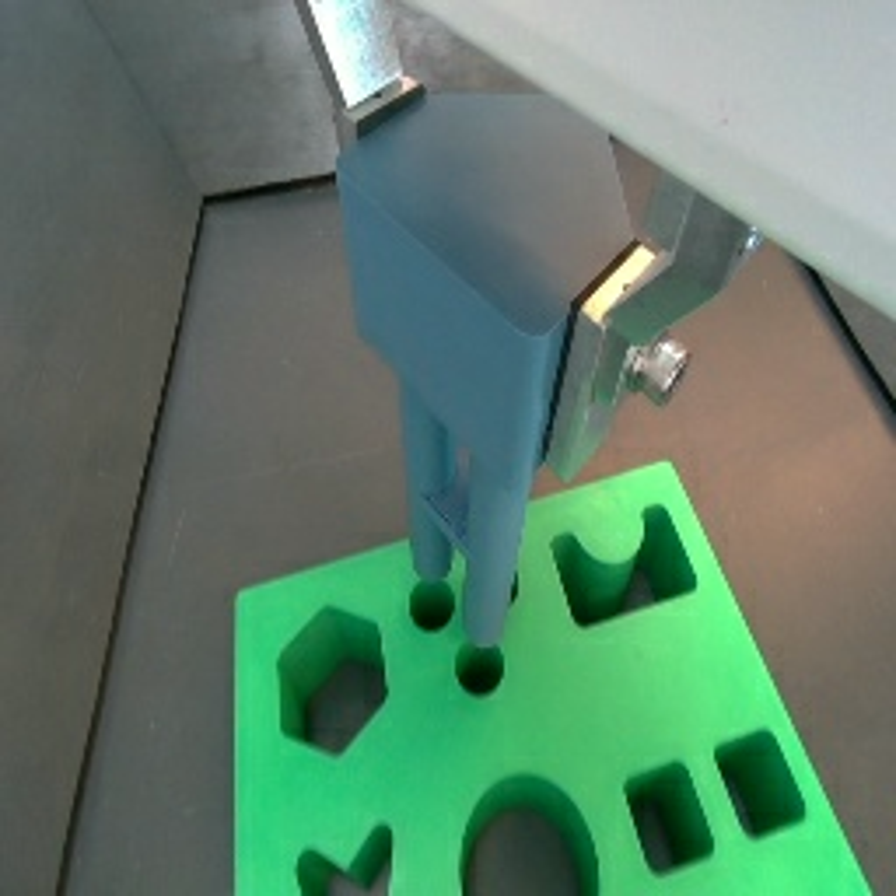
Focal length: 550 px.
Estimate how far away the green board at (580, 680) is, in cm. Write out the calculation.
Actual span ~ 23.5 cm
Edges: (236, 680), (768, 680)
Span in the image = 768 - 236 = 532 px
Depth = focal length * actual span / span in the image = 550 * 23.5 / 532 = 24.3 cm
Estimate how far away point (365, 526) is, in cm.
34.2
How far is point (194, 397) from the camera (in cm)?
40.3
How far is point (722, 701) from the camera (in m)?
0.231
